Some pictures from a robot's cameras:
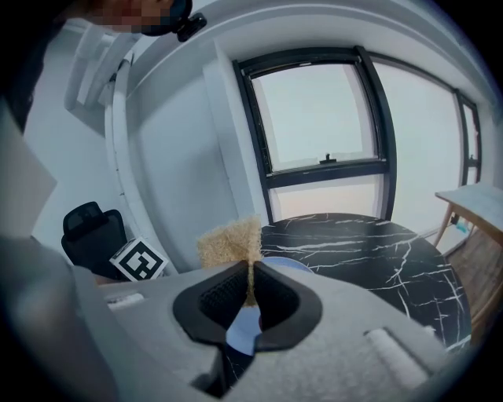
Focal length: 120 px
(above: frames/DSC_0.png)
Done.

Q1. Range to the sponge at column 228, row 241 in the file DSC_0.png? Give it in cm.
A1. 11.4

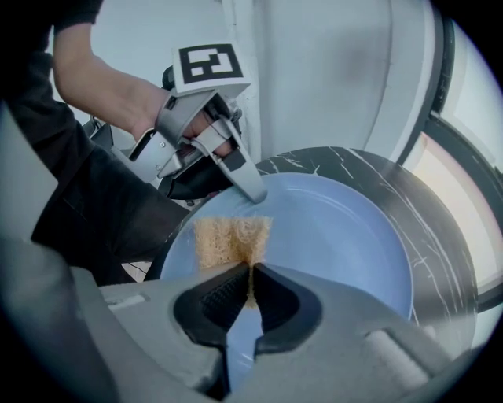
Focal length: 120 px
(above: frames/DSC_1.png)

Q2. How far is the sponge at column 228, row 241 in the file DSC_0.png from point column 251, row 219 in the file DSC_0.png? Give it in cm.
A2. 3.3

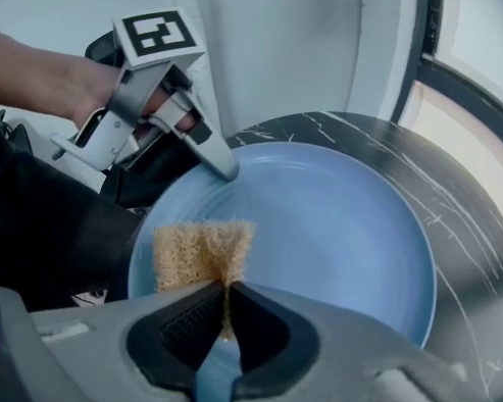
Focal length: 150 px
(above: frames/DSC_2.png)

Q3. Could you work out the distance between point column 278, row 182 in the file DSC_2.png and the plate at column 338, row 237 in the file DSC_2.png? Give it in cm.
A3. 8.6

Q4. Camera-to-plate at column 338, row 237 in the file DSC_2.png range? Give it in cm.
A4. 13.8

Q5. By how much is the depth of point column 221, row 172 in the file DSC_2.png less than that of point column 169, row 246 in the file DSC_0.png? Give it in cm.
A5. 72.8

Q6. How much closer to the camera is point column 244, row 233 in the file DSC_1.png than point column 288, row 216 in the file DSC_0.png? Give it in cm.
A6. 80.3

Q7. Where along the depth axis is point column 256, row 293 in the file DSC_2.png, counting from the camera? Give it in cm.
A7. 8.4

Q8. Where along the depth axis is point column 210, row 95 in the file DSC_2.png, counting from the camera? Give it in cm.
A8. 61.9

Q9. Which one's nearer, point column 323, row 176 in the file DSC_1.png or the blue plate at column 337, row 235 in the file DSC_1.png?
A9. blue plate at column 337, row 235 in the file DSC_1.png

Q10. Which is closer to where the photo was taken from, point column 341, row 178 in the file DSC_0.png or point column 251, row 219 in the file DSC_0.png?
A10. point column 251, row 219 in the file DSC_0.png

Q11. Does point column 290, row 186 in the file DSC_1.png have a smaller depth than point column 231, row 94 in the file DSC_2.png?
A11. Yes

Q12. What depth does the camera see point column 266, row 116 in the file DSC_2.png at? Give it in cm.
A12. 70.4

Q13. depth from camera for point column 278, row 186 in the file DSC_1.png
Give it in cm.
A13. 15.5

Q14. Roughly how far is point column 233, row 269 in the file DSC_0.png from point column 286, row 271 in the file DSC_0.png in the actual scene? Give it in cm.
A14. 4.1

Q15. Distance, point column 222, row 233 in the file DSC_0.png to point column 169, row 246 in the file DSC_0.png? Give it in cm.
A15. 111.5

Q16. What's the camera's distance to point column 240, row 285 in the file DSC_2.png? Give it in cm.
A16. 9.6

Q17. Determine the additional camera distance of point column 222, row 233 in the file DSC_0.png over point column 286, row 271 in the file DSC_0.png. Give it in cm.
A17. 3.5

